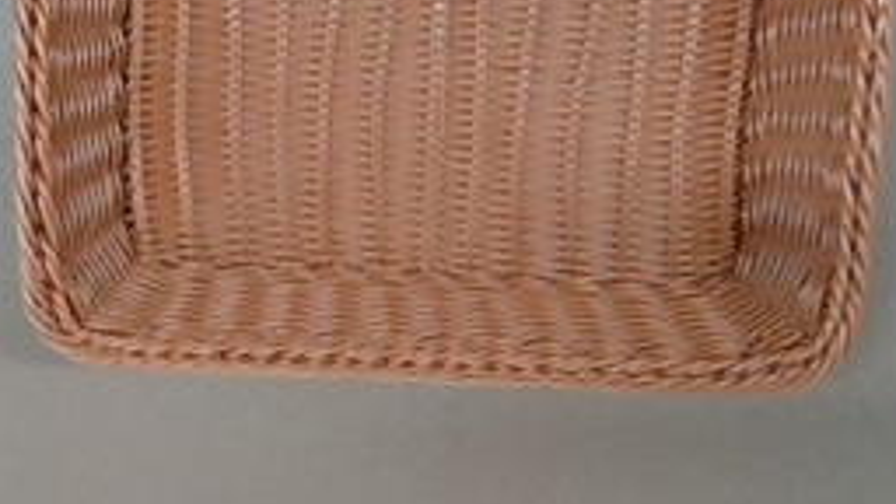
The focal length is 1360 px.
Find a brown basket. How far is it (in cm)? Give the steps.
Pixel: (435, 64)
Edge pixels: (20, 48), (883, 86)
Size in the image = √((883 − 20)² + (86 − 48)²) = 864 px
True size ≈ 34.3 cm
Depth = focal length × true size / size in the image = 1360 × 34.3 / 864 = 54.0 cm
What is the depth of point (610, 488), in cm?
63.7
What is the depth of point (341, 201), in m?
0.611
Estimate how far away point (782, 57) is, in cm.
57.9
